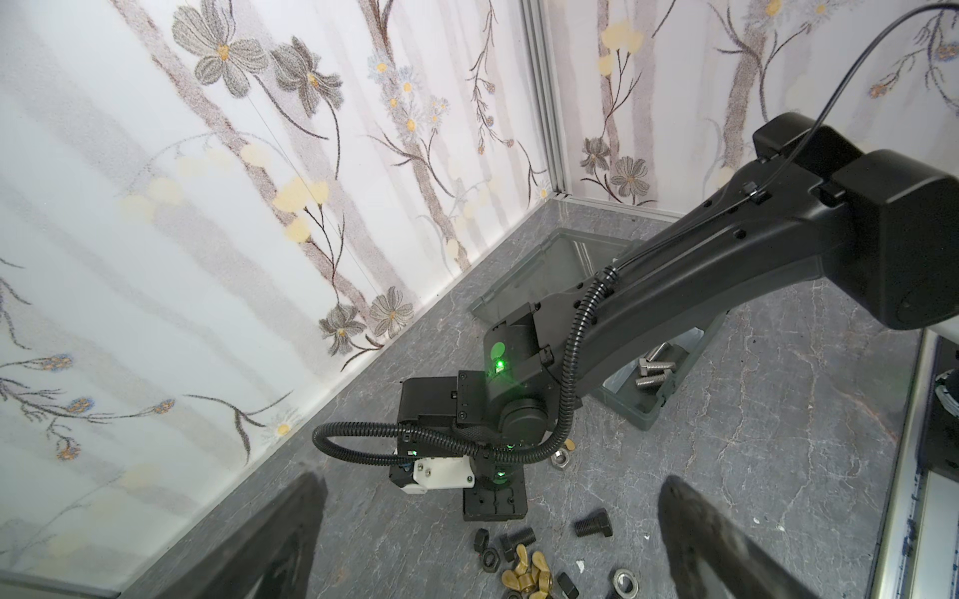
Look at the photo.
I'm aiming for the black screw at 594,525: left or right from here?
I'm going with right.
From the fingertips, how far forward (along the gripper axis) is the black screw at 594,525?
16.8 centimeters ahead.
